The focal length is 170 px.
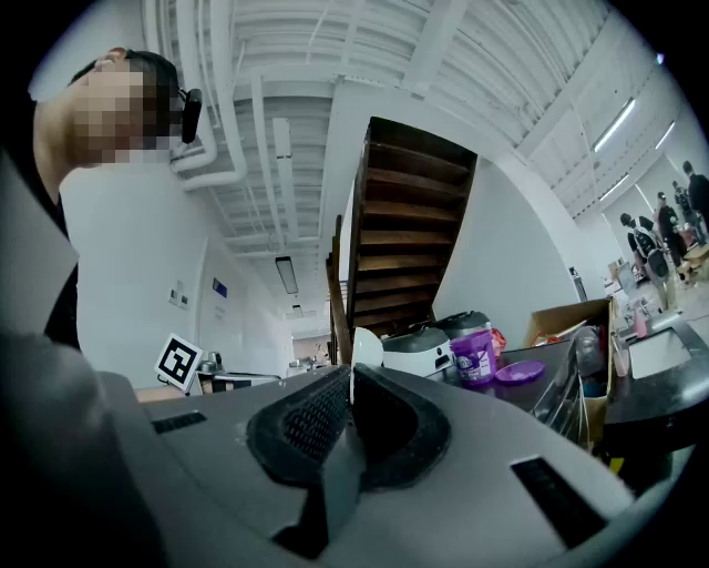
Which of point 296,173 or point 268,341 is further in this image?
point 268,341

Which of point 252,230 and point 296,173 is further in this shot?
point 252,230

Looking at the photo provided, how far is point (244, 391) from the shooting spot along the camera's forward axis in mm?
61

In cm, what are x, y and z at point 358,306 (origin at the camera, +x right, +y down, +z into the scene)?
(7.5, 28.9, 198.4)

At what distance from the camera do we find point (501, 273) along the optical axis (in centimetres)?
132.6

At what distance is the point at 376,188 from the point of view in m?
1.303

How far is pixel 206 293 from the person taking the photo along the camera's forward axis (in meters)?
1.177

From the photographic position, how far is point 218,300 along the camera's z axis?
4.520ft

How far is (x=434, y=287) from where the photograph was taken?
2195 mm

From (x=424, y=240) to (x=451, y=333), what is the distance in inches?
39.05

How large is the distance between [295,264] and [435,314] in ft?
7.881

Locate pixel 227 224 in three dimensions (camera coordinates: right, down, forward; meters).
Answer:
(-1.365, -0.636, 1.533)

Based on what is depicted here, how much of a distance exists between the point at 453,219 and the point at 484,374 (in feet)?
5.669

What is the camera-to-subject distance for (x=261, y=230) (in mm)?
1747

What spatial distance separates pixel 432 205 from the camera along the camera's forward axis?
5.271ft

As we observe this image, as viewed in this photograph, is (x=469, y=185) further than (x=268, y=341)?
No

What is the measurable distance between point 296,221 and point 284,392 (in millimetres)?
1785

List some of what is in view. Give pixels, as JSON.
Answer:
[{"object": "white bowl", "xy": [367, 345]}]
